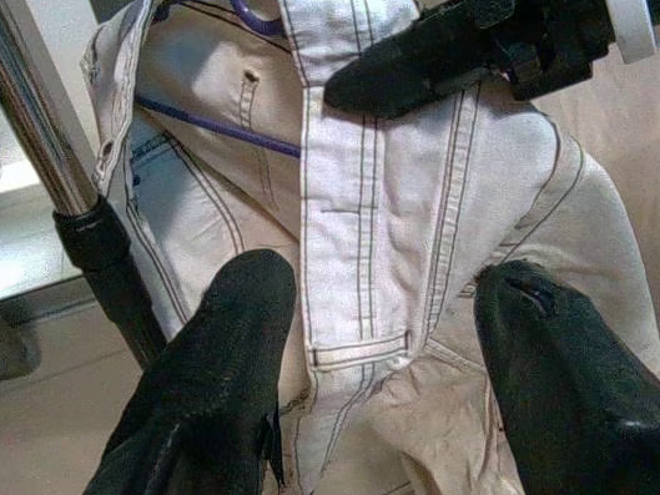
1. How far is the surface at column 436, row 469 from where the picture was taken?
Roughly 0.397 metres from the viewpoint.
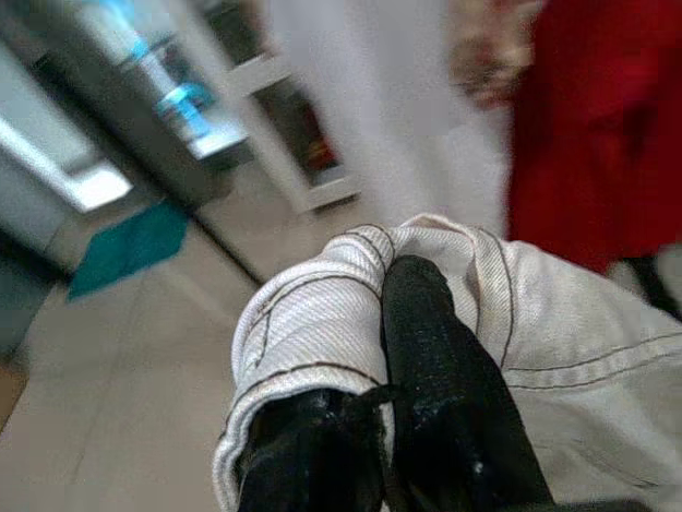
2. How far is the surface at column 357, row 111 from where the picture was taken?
Roughly 0.509 metres from the viewpoint.
